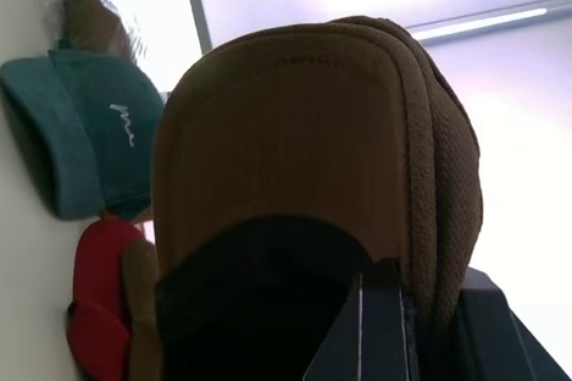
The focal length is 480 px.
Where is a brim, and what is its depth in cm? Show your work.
Location: (31, 82)
Edge pixels: (21, 60), (89, 215)
Apparent size = √((89 − 21)² + (215 − 60)²) = 169 px
Real size ≈ 15.6 cm
Depth = focal length × real size ÷ apparent size = 480 × 15.6 ÷ 169 = 44.3 cm
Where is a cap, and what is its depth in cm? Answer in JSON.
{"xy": [106, 109], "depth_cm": 48.0}
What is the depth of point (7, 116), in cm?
43.6
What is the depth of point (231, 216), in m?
0.153
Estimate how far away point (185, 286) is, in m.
0.164
